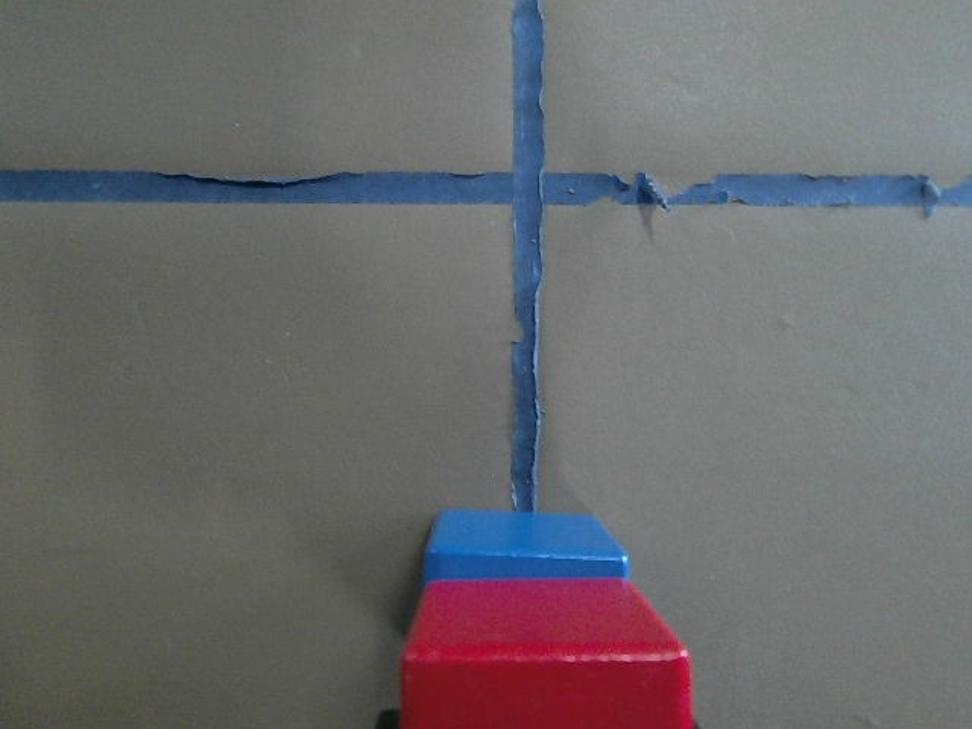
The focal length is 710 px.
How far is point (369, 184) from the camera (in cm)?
22.0
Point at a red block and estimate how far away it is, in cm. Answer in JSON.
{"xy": [504, 653], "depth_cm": 12.8}
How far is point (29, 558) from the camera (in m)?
0.22
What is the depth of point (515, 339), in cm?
22.0
